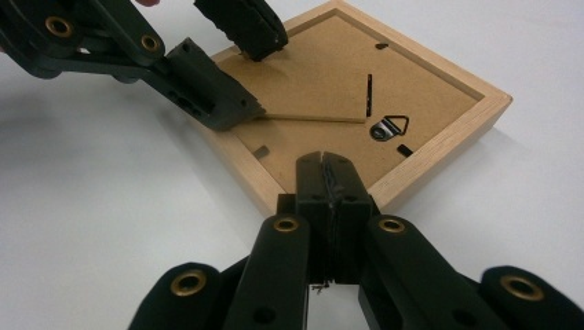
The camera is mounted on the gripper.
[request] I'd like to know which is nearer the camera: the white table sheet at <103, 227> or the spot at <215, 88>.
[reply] the spot at <215, 88>
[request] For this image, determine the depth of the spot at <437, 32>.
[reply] about 217 mm
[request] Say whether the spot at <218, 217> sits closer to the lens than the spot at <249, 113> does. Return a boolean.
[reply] false
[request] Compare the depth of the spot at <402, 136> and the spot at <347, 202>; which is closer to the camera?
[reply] the spot at <347, 202>
